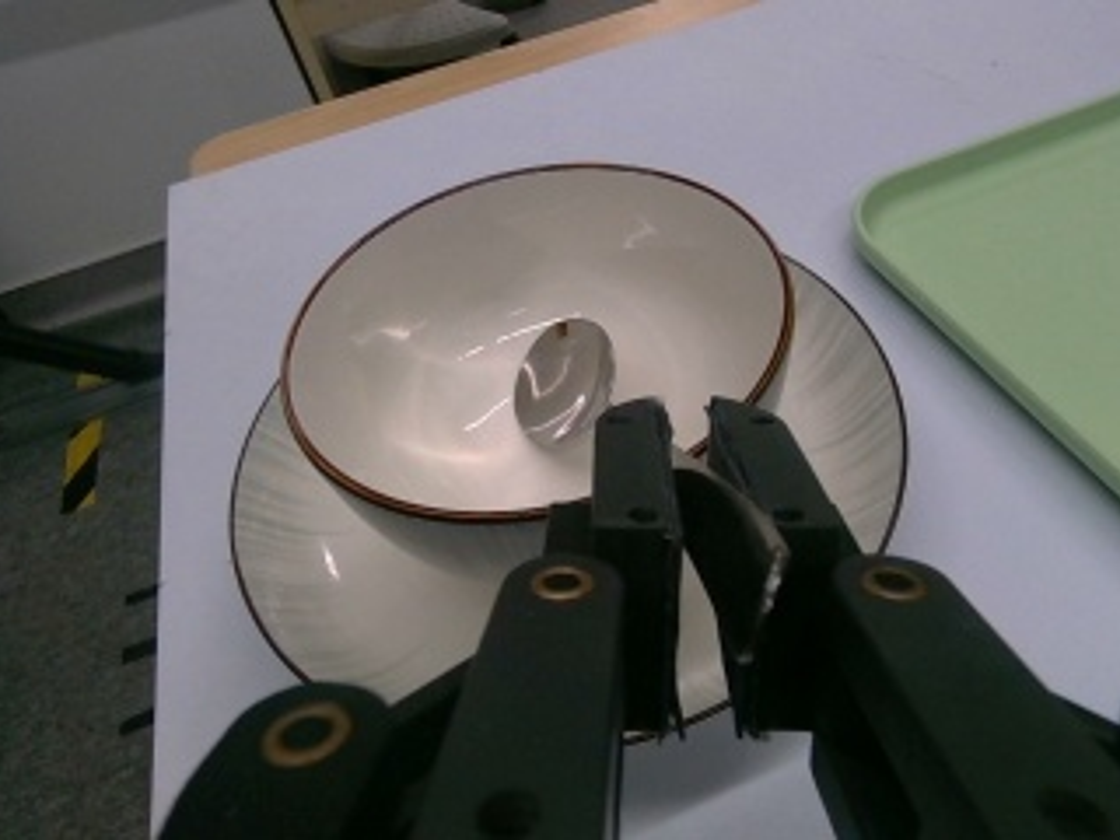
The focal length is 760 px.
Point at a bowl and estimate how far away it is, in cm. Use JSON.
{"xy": [603, 243], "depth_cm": 20.9}
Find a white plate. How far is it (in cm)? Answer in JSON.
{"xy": [365, 579], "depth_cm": 19.8}
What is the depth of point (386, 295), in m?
0.20
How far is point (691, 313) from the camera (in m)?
0.20
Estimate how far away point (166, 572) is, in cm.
22.5
